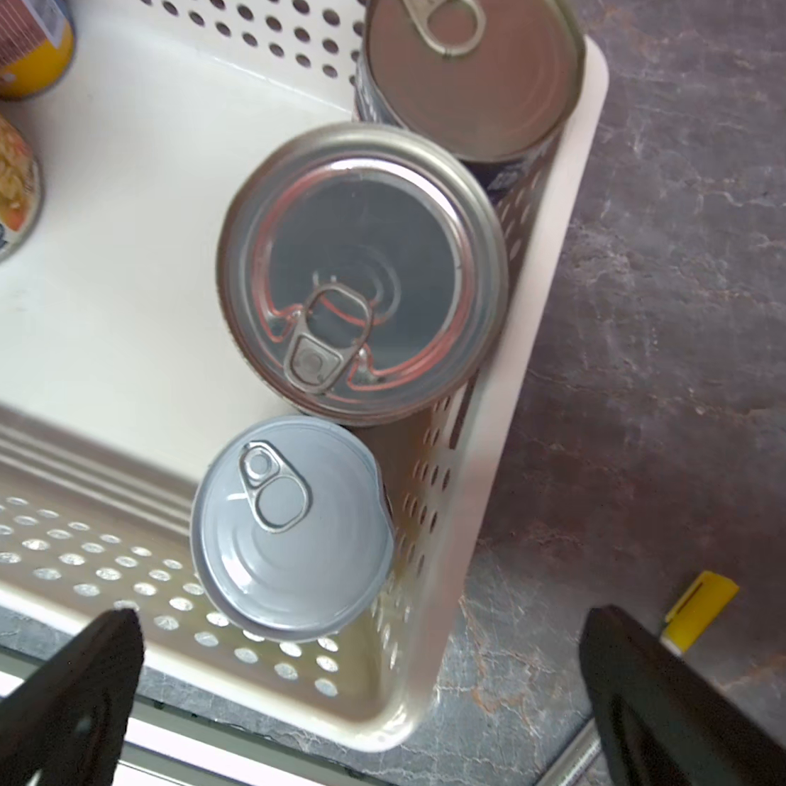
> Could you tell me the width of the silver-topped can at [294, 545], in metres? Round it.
I'd put it at 0.07 m.
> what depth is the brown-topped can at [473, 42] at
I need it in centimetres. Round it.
16 cm from the camera.
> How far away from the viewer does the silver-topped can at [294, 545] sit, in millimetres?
Approximately 175 mm.
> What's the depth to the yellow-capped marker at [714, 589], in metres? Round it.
About 0.23 m from the camera.
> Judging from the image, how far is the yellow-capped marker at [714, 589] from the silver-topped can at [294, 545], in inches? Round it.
I get 8 in.
